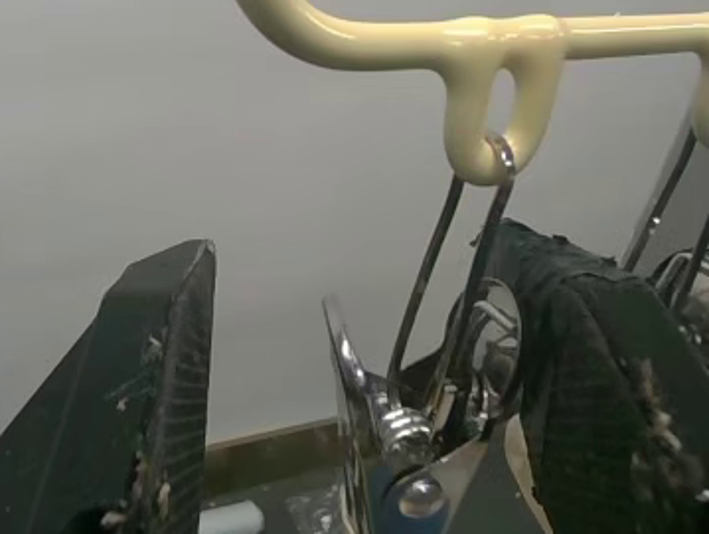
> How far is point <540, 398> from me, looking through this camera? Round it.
0.09m from the camera.
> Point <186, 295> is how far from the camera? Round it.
I'd say 0.08m.
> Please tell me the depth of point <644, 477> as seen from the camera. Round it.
The depth is 0.07m.
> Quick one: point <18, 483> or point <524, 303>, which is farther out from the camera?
That's point <524, 303>.
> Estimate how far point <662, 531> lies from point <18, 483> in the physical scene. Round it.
Straight line: 0.05m.
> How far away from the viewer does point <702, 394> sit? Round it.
Close to 0.07m.
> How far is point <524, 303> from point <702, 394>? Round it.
Looks like 0.03m.
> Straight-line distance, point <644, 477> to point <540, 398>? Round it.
About 0.02m.
